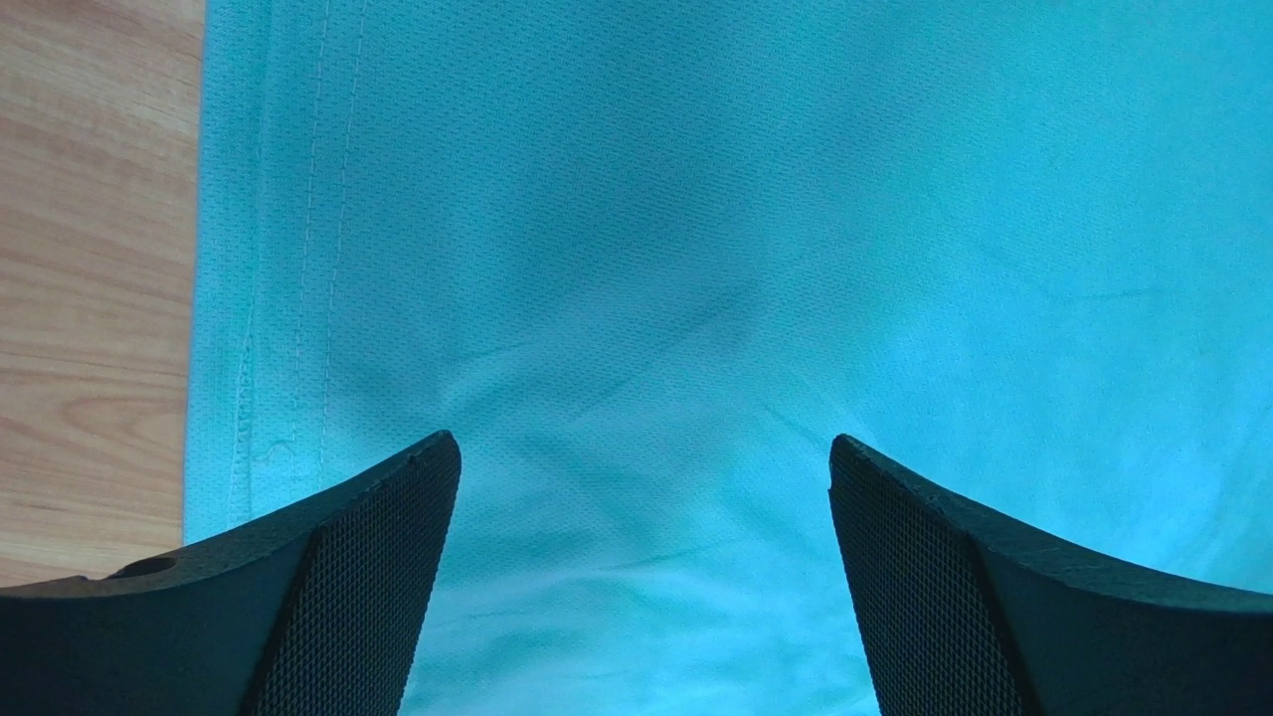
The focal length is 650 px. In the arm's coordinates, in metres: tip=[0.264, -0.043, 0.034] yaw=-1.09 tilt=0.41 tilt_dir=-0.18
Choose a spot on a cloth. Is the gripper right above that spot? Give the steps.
Cloth: pixel (651, 240)
Where the gripper would land: (615, 380)
Error right in the picture: about 0.009 m
Error up in the picture: about 0.039 m
Picture right, in the arm's axes = (cos(yaw), sin(yaw)) = (cos(-1.09), sin(-1.09)) = (0.462, -0.887)
Picture up, in the arm's axes = (-sin(yaw), cos(yaw)) = (0.887, 0.462)
Move = error right * picture right + error up * picture up = 0.009 * (0.462, -0.887) + 0.039 * (0.887, 0.462) = (0.039, 0.010) m
Goal = tip + move = (0.264, -0.043) + (0.039, 0.010) = (0.303, -0.033) m
Distance to move = sqrt(0.039^2 + 0.010^2) = 0.040 m
Lined up (within 0.02 m)? 0.040 >= 0.02, so no
